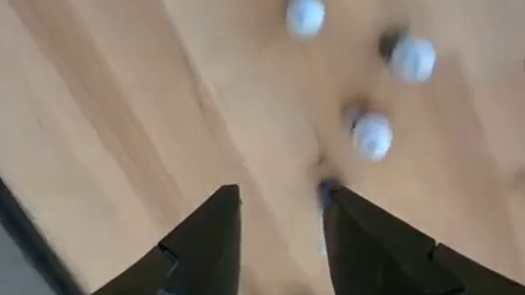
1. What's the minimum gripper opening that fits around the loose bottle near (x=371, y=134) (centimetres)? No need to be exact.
2 cm
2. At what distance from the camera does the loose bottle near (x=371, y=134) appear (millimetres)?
228 mm.
